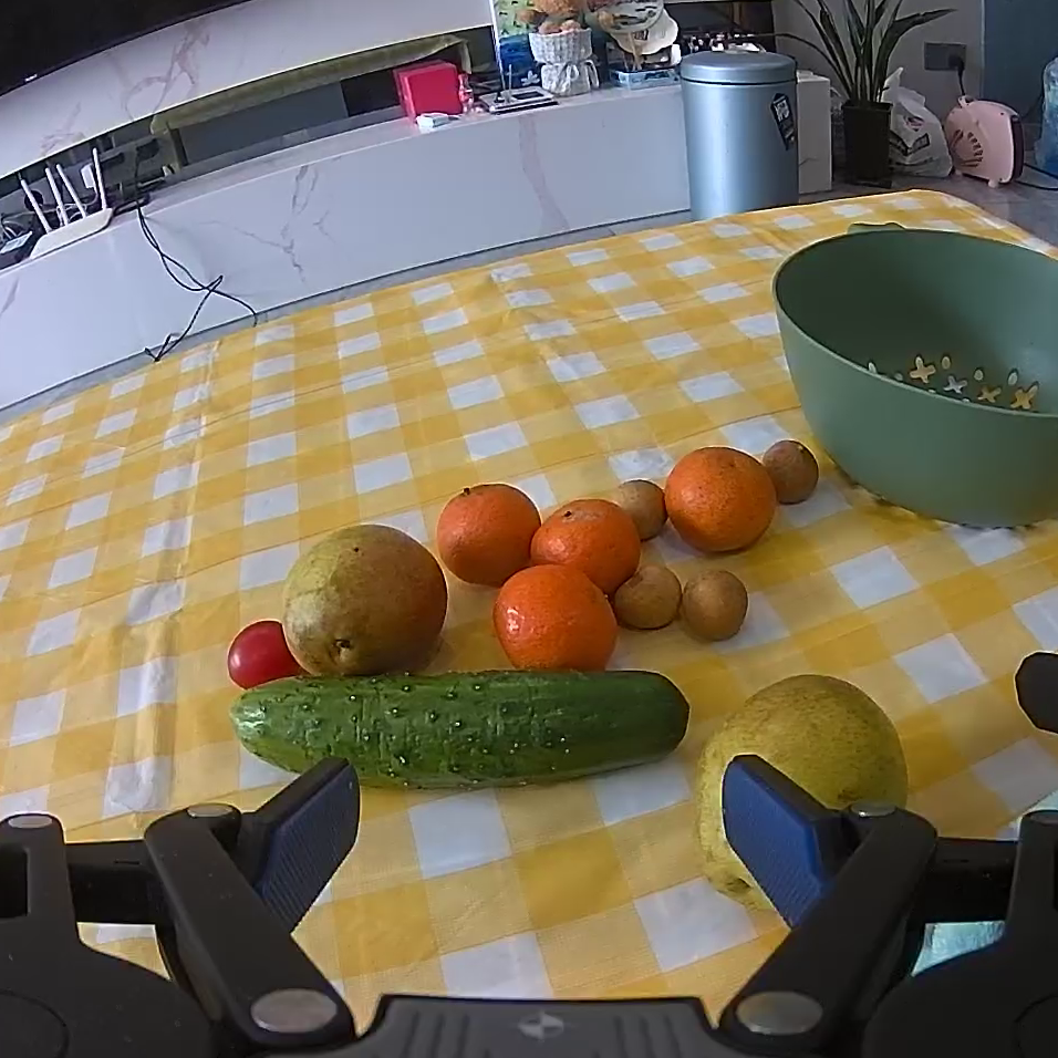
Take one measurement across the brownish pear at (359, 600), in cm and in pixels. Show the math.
True span ≈ 6.0 cm
Opposite edges: (283, 600), (447, 600)
Span in pixels = 447 - 283 = 164 px
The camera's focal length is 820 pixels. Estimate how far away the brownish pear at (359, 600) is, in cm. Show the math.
Distance = focal length × true span / span in pixels = 820 × 6.0 / 164 = 30.0 cm
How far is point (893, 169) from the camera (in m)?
1.881
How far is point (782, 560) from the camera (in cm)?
33.8
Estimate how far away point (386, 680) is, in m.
0.273
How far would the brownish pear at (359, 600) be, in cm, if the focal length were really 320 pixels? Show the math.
Distance = focal length × true span / span in pixels = 320 × 6.0 / 164 = 11.7 cm
